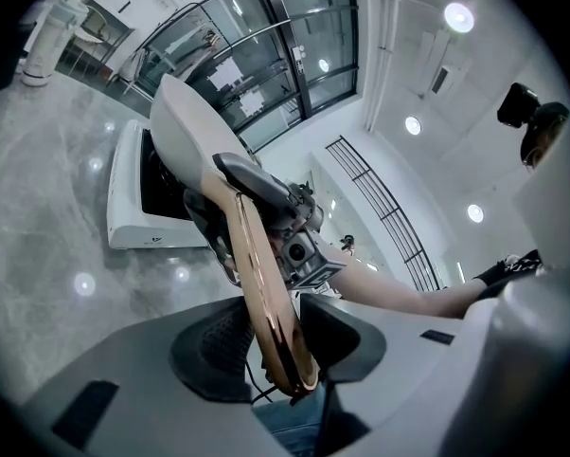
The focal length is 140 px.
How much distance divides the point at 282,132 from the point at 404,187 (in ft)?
13.680

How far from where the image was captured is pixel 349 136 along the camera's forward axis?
4.337 meters

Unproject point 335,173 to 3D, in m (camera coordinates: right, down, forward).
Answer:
(1.633, -1.739, 4.302)

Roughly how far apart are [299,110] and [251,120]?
1.440m

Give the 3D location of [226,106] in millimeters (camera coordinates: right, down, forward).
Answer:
(-1138, -2456, 2208)

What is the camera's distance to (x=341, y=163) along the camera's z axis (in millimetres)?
4297

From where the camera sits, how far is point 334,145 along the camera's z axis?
437.6 cm

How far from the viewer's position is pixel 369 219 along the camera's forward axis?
156.63 inches

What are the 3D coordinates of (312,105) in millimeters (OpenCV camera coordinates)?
(827, -3440, 3255)

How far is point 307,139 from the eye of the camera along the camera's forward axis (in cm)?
399.3

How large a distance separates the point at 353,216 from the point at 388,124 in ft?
10.909

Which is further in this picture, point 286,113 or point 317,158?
point 317,158

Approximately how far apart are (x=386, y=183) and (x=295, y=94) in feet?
11.992

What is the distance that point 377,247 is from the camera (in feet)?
12.812

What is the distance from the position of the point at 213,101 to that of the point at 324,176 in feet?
12.349

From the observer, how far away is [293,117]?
133.35 inches

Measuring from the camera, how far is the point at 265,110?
8.785ft

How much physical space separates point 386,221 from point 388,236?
45.8 cm

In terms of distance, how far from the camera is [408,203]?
3.711 metres

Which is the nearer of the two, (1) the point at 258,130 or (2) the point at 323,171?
(1) the point at 258,130
